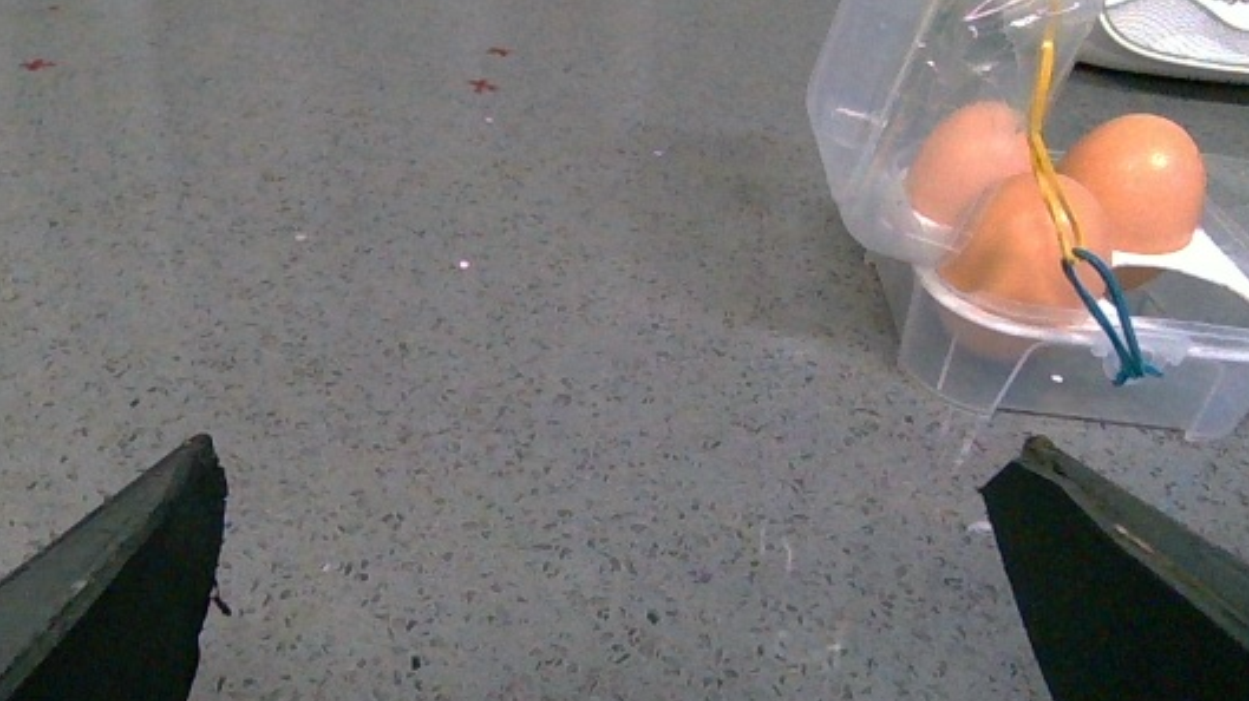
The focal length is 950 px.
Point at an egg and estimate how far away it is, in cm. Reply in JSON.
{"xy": [1141, 164], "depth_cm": 27.9}
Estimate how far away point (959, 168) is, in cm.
28.0
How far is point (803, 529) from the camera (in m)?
0.23
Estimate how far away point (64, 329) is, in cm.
27.7
